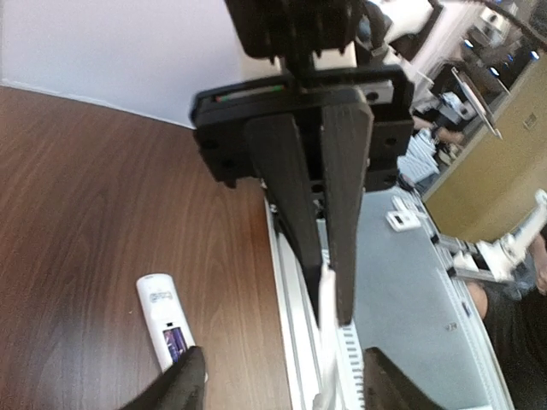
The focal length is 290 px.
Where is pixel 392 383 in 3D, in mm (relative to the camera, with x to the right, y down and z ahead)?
(31, 46, 66)

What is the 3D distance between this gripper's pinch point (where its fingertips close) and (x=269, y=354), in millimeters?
271

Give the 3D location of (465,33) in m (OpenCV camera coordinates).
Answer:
(0.459, -0.448, 0.517)

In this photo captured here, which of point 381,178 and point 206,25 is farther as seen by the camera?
point 206,25

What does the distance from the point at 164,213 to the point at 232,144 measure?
33.2 centimetres

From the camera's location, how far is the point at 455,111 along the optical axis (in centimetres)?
69.2

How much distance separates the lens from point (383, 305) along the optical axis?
47.9cm

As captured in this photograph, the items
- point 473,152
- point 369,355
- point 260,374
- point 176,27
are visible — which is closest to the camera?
point 369,355

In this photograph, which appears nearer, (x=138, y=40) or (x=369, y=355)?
(x=369, y=355)

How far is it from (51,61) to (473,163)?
307.9 cm

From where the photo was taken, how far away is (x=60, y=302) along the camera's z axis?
0.818 ft

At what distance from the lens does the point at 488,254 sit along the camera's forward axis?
790 mm

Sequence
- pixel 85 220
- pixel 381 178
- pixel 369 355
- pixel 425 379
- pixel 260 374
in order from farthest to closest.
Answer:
pixel 425 379 > pixel 85 220 > pixel 260 374 > pixel 381 178 > pixel 369 355

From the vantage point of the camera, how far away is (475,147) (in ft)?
7.772

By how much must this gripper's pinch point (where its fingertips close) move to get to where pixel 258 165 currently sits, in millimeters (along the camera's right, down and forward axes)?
(-9, -70, 6)

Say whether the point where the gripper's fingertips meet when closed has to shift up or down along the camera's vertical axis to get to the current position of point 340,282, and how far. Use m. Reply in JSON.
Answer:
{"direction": "up", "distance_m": 0.031}

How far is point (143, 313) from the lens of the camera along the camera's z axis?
0.296m

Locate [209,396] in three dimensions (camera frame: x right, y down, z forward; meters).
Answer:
(-0.078, 0.200, 0.265)

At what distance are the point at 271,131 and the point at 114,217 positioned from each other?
34.9cm

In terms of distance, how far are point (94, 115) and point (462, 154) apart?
10.135 ft

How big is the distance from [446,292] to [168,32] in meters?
0.857

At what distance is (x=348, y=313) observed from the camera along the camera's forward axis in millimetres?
90

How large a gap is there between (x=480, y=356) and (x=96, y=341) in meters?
0.730

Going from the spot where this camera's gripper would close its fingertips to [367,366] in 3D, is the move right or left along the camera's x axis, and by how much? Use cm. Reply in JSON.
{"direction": "right", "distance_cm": 2.7}

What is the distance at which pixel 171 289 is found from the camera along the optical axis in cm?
31.6

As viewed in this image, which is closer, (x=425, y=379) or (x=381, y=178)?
(x=381, y=178)

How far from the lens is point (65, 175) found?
357 millimetres
